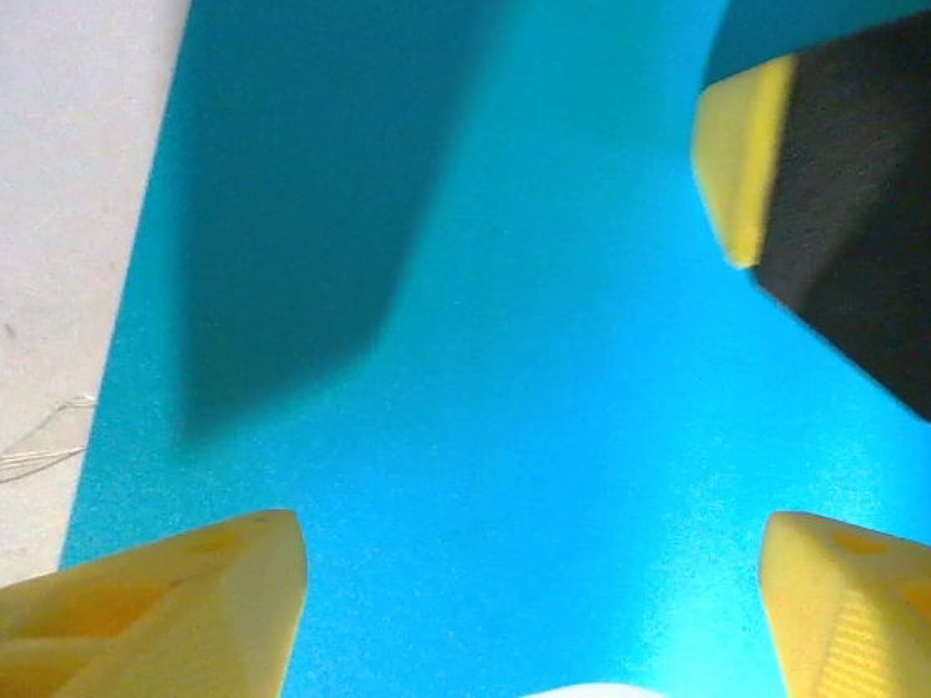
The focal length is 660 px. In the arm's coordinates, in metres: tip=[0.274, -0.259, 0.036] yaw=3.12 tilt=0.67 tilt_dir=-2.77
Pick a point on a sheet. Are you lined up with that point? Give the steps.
Sheet: pixel (539, 348)
Spot straight below the gripper: (420, 457)
Gap right in the image ~ 0.027 m
Gap up in the image ~ 0.017 m
Image right, in the arm's axes = (cos(yaw), sin(yaw)) = (cos(3.12), sin(3.12)) = (-1.000, 0.022)
Image up, in the arm's axes = (-sin(yaw), cos(yaw)) = (-0.022, -1.000)
Move = gap right * image right + gap up * image up = 0.027 * (-1.000, 0.022) + 0.017 * (-0.022, -1.000) = (-0.027, -0.016) m
Goal = tip + move = (0.274, -0.259) + (-0.027, -0.016) = (0.247, -0.275) m
Length of the move = sqrt((-0.027)**2 + (-0.016)**2) = 0.031 m
Lined up (within 0.02 m)? 0.031 >= 0.02, so no
